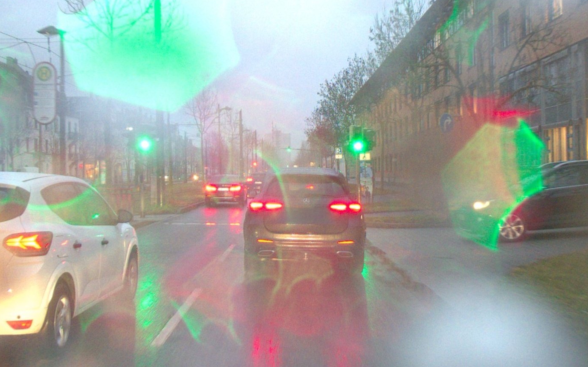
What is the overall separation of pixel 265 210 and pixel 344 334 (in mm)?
1961

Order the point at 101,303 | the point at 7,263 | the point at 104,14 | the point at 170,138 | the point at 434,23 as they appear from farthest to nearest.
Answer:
the point at 170,138 → the point at 104,14 → the point at 434,23 → the point at 101,303 → the point at 7,263

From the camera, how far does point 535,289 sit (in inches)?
309

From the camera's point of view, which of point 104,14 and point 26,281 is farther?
point 104,14

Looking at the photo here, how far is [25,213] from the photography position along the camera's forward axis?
5261mm

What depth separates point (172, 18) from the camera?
2260 cm

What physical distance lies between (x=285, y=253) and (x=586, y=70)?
5942 millimetres

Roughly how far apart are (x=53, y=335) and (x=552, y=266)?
22.7ft

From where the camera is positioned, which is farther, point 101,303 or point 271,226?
point 271,226

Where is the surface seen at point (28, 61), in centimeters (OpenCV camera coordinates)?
(-608, -266, 1585)

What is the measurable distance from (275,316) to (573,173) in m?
5.83

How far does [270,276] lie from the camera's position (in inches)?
378

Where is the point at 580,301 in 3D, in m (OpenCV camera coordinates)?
(2.98, 1.17, 7.13)

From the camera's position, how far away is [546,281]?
8389mm

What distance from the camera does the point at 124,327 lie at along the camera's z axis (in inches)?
271

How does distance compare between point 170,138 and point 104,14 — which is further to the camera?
point 170,138

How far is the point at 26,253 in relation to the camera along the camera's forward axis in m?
4.99

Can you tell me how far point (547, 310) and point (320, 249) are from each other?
3557mm

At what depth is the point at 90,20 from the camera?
21.7 metres

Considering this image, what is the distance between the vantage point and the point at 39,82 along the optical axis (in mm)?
15941

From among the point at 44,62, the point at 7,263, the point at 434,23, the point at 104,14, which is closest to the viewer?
the point at 7,263

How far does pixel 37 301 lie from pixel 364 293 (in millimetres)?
5432

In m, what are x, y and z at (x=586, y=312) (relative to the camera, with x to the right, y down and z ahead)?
(2.87, 1.20, 6.72)
